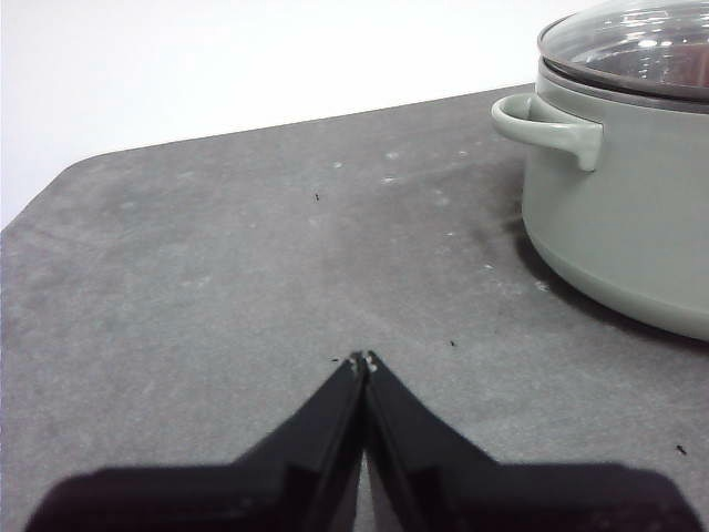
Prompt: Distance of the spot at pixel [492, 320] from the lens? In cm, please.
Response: Around 32.7 cm

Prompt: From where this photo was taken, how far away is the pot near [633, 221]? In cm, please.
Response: Around 25.9 cm

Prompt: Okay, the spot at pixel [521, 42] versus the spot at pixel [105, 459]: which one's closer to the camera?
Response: The spot at pixel [105, 459]

